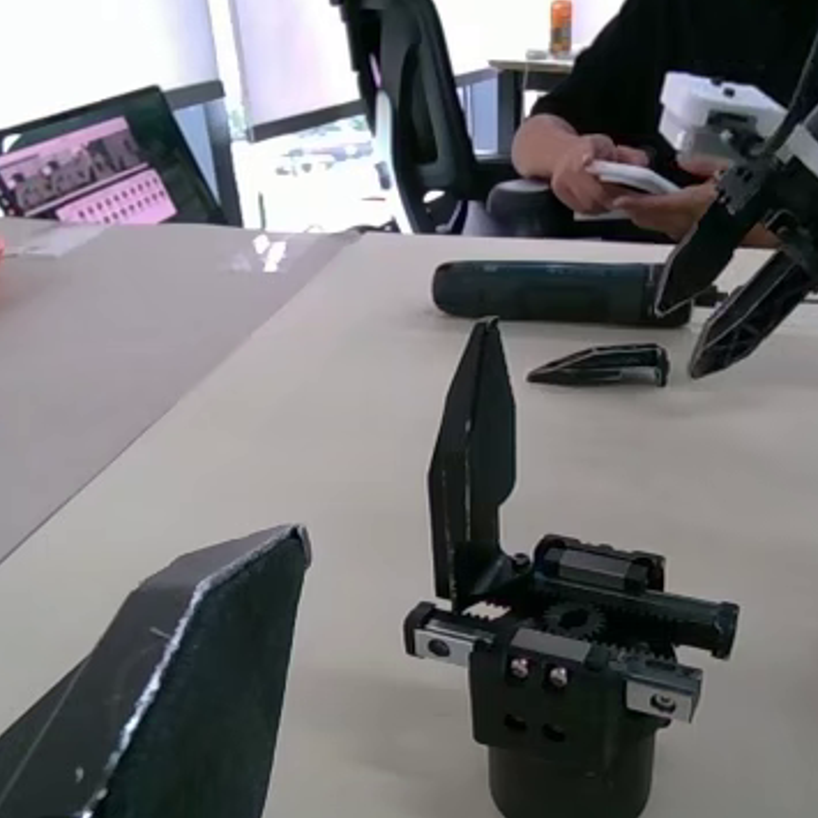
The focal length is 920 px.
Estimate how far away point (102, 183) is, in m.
1.04
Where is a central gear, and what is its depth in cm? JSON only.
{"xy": [572, 618], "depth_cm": 24.2}
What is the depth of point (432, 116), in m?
1.48
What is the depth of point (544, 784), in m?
0.24
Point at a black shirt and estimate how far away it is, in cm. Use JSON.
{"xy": [699, 19], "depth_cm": 95.4}
